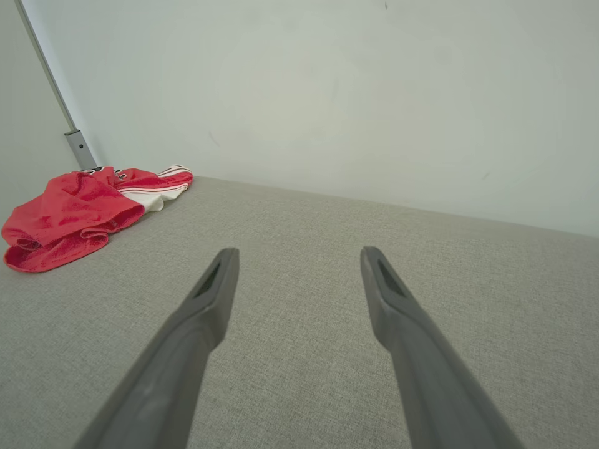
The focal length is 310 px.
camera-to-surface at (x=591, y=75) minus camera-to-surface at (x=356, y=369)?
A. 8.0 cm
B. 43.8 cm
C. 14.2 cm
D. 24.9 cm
C.
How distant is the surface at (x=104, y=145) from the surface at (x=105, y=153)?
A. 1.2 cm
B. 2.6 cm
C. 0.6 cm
B.
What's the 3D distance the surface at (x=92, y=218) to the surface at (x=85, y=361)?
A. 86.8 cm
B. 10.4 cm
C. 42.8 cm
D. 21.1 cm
D.
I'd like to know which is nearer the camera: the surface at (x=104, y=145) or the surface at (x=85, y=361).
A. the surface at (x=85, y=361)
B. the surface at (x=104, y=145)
A.
